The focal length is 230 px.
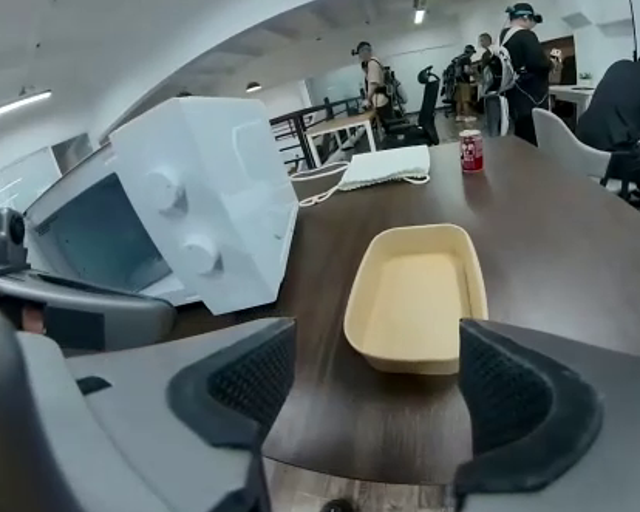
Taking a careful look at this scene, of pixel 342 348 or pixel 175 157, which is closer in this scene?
pixel 175 157

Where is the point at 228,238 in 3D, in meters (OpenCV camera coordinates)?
(-0.095, -0.015, 0.241)

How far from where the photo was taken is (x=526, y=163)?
35.9 centimetres

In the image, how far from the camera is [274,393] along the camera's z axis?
8.4 centimetres

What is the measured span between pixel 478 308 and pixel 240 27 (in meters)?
3.352

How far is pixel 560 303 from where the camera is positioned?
5.94 inches

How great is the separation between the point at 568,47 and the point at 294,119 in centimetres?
366.1

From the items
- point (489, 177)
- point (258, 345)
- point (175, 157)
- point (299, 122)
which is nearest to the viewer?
point (258, 345)

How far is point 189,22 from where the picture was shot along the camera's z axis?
1.970 m

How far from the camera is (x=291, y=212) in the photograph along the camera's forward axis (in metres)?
0.455

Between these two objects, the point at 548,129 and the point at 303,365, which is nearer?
the point at 303,365

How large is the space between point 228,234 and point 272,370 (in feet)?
0.596

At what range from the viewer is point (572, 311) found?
0.456ft

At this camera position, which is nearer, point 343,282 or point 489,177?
point 343,282

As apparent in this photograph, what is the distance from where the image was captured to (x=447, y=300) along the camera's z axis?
21.4 centimetres

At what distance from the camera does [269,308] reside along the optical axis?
31.3 centimetres

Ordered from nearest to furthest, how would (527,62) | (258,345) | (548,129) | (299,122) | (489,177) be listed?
(258,345)
(489,177)
(548,129)
(527,62)
(299,122)

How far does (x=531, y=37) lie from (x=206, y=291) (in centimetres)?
225.8

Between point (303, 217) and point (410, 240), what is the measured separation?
0.286 m

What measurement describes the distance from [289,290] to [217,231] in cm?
13.3

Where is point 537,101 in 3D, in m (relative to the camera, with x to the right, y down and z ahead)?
(1.621, -1.124, 1.017)

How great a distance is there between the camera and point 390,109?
8.289 feet

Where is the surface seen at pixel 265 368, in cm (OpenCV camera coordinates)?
(-1.9, 3.9, 8.0)
